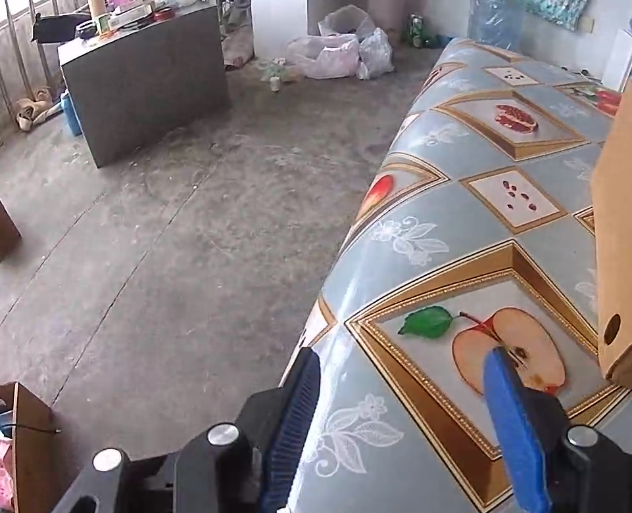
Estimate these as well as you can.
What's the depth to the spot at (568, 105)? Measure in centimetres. 41.4 centimetres.
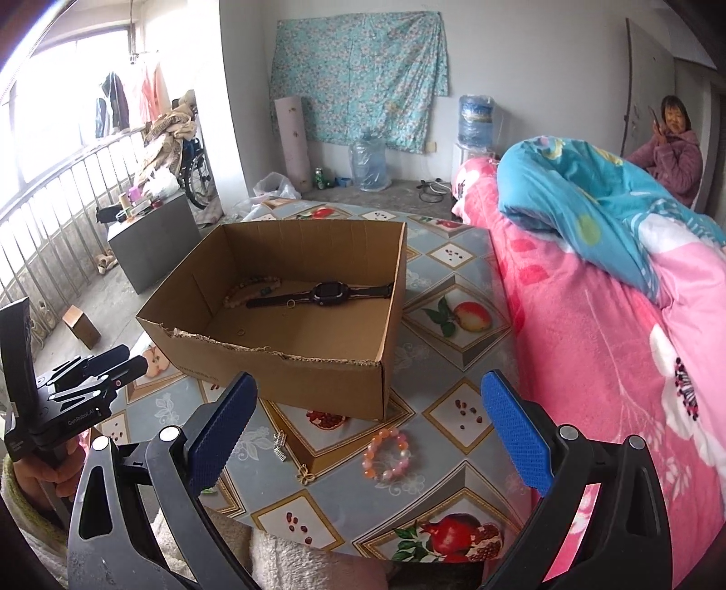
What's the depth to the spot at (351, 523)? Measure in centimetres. 19.4 centimetres.
